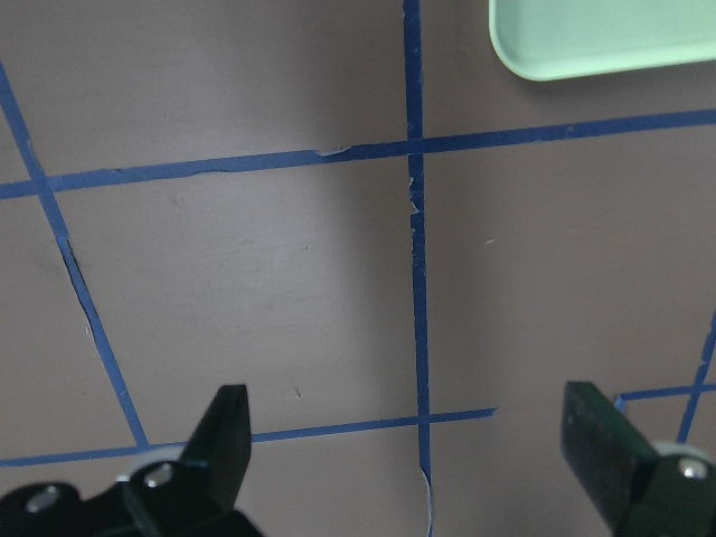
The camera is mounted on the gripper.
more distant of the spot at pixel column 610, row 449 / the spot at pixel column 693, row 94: spot at pixel column 693, row 94
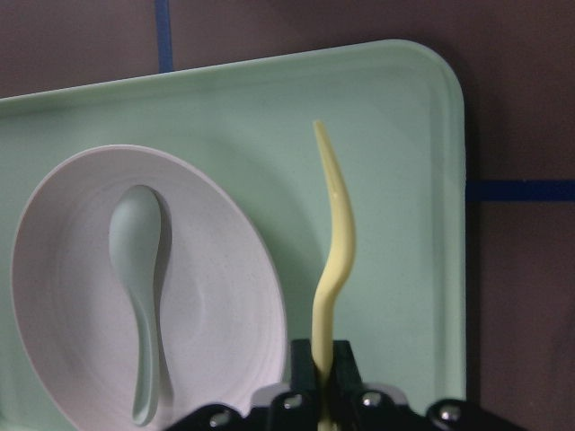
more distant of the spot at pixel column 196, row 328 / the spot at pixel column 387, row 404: spot at pixel column 196, row 328
